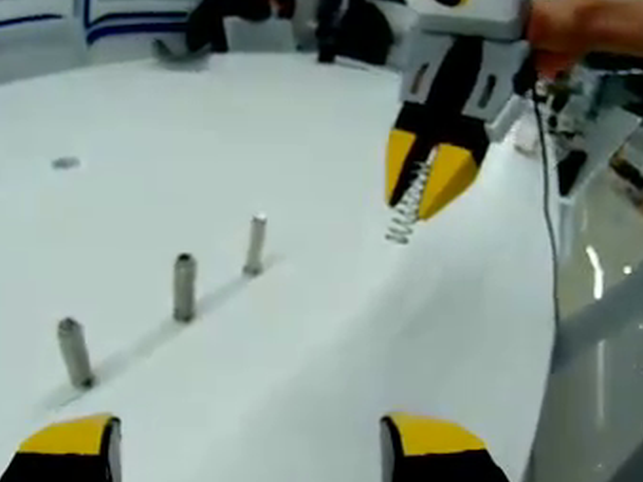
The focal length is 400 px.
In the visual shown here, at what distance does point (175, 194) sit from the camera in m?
0.435

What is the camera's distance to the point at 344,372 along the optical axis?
28.4cm

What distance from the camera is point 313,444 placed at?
0.230 meters

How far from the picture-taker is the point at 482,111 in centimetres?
21.7

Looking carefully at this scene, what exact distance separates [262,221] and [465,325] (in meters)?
0.212

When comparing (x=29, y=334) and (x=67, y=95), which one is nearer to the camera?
(x=29, y=334)

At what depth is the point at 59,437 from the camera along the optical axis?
0.077 m

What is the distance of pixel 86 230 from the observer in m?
0.344

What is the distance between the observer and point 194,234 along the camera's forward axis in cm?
38.2

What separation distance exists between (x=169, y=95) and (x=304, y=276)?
0.601 m

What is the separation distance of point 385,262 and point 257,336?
174mm

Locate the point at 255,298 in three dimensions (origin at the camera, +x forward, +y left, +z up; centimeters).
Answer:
(32.8, 5.4, -4.8)

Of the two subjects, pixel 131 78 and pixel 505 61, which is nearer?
pixel 505 61

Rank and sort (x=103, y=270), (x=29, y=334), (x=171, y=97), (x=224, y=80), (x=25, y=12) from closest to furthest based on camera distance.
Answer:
(x=29, y=334) → (x=103, y=270) → (x=171, y=97) → (x=224, y=80) → (x=25, y=12)

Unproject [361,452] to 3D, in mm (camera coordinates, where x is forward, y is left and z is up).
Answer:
(232, -30, -134)

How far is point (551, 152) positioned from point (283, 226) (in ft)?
3.726

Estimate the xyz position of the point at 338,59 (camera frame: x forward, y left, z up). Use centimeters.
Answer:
(173.9, -10.5, 83.3)

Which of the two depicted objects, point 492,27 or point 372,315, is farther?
point 372,315

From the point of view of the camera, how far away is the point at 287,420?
24.1 cm

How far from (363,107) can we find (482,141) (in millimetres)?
811

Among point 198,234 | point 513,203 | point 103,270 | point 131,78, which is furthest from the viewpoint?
point 131,78

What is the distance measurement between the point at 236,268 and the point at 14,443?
0.775 ft

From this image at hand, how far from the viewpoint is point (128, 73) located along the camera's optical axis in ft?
2.937
